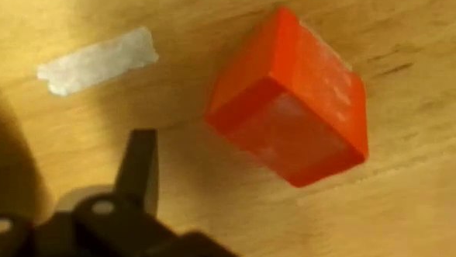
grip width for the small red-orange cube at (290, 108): 5.0cm.
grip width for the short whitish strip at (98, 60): 1.3cm.
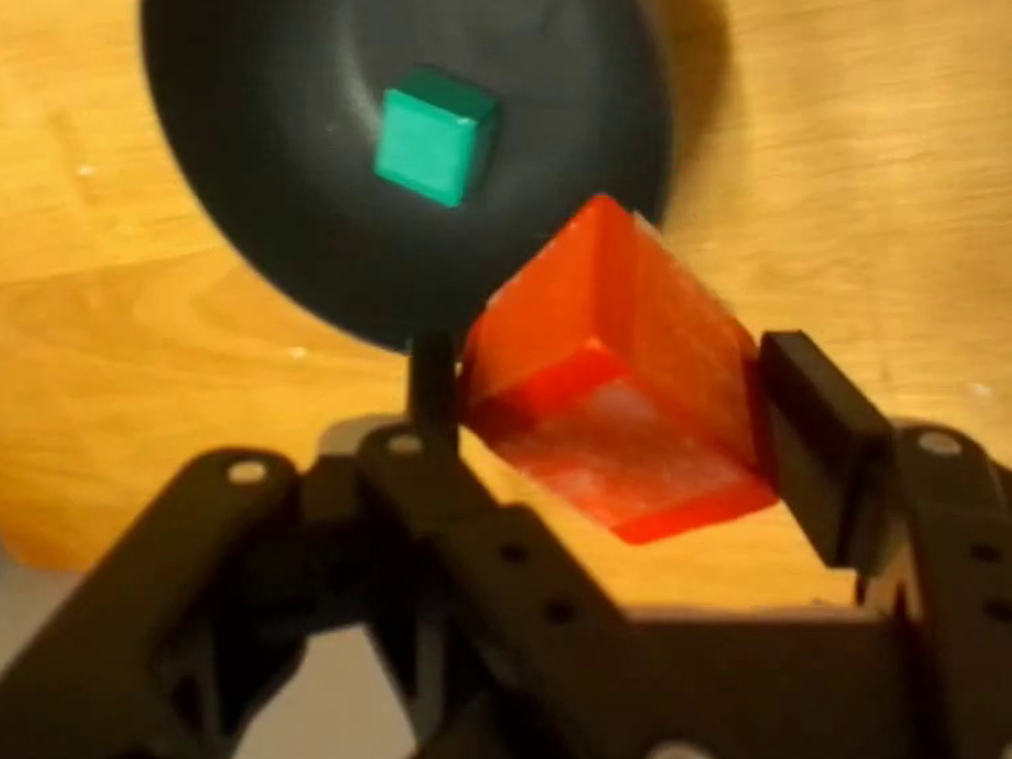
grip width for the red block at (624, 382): 5.1cm.
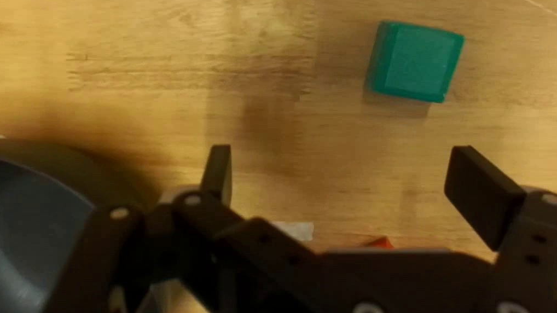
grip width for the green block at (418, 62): 4.0cm.
